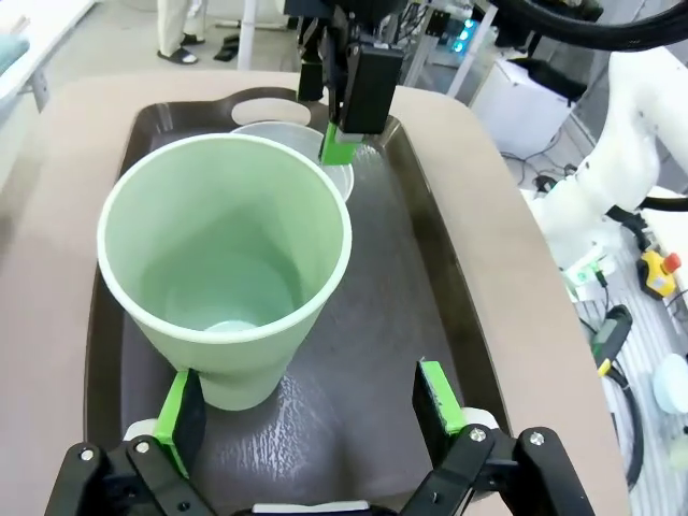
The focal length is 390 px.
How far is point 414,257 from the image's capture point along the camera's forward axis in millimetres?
347

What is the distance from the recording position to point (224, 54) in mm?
2014

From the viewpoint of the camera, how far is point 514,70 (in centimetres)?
173.2

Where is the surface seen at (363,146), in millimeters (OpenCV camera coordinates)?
(31, -132, 417)

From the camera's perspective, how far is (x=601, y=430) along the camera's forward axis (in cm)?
29.4

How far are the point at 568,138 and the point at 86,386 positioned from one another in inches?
129.04

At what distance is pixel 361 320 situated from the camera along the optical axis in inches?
11.81

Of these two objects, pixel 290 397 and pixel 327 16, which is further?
pixel 290 397

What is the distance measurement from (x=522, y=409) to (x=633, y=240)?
2.290 ft

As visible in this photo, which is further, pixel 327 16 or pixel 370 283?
pixel 370 283

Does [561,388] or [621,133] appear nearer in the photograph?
[561,388]

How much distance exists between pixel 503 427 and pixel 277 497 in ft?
0.546

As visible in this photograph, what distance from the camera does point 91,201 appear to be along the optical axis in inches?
12.04

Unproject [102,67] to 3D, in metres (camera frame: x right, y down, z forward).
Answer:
(-1.387, -1.179, 1.811)

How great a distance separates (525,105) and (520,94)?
0.088 m

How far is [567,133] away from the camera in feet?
8.568

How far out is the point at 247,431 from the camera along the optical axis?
0.768 feet

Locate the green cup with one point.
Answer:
(226,278)
